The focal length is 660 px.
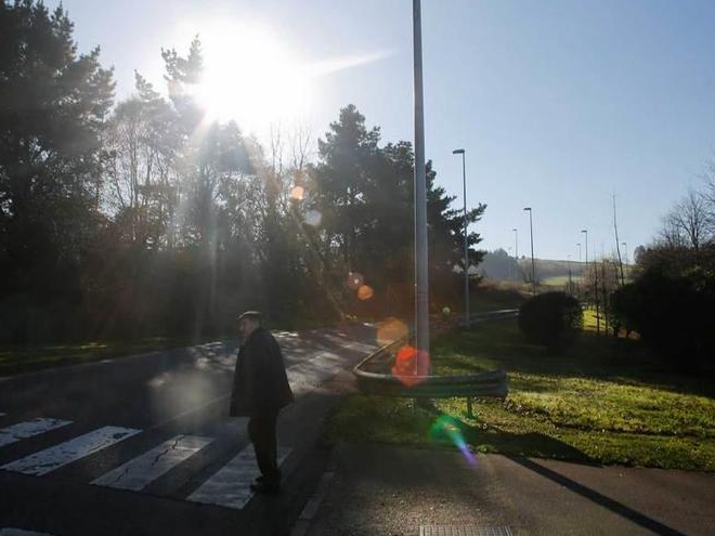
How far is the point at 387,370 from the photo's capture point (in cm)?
1696

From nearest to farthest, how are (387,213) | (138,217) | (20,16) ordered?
(20,16) → (138,217) → (387,213)

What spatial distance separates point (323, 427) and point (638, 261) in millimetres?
51379

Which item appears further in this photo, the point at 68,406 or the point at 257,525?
the point at 68,406

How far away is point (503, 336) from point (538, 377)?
54.2ft

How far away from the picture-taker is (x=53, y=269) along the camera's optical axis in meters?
33.8

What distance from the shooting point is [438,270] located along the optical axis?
61781mm

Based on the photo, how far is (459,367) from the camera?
1863 cm

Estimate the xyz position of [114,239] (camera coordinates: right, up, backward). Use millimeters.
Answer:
(-14172, 1642, -38295)

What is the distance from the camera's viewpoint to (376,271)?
56249mm

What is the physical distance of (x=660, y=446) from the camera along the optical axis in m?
8.79

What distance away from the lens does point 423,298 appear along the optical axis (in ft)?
39.9

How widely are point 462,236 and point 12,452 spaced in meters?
55.9

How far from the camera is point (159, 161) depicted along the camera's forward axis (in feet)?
147

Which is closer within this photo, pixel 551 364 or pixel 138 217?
pixel 551 364

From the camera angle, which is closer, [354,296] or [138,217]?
[138,217]

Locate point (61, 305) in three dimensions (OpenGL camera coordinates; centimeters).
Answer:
(-1532, -196, -3392)

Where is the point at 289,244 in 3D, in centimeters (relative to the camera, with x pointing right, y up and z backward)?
(-483, 170, -4708)

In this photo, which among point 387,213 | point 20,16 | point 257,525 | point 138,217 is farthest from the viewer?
point 387,213

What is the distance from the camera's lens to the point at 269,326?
1484 inches

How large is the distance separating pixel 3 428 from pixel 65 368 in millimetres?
6782

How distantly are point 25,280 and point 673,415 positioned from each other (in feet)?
101

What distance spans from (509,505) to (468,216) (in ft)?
186
